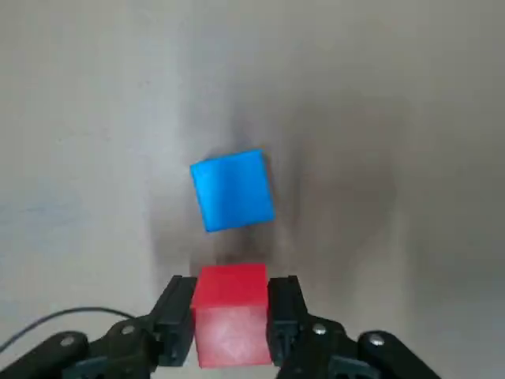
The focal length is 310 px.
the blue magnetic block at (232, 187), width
Approximately 1.4 in
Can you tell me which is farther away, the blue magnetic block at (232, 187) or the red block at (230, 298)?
The blue magnetic block
